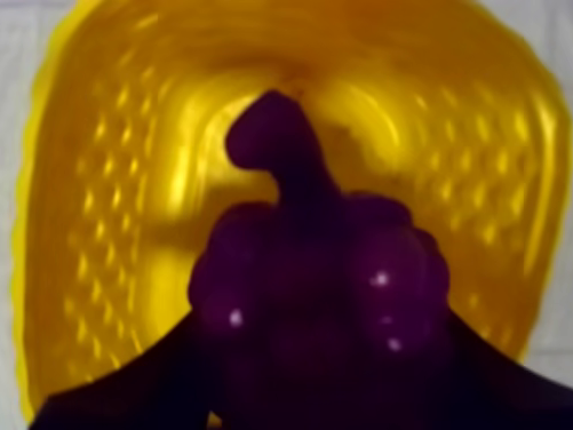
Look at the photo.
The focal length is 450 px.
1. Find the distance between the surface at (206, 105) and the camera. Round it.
The camera is separated from the surface at (206, 105) by 22 cm.
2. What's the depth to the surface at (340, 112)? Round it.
Along the camera's viewing axis, the surface at (340, 112) is 21 cm out.
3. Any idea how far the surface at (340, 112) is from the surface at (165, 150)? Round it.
The distance of the surface at (340, 112) from the surface at (165, 150) is about 9 cm.
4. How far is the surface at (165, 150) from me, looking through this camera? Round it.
In this image, the depth of the surface at (165, 150) is roughly 21 cm.
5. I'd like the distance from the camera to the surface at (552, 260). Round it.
In this image, the depth of the surface at (552, 260) is roughly 24 cm.
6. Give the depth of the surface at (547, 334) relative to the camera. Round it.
The estimated depth of the surface at (547, 334) from the camera is 25 cm.
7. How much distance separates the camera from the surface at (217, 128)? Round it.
In this image, the depth of the surface at (217, 128) is roughly 22 cm.
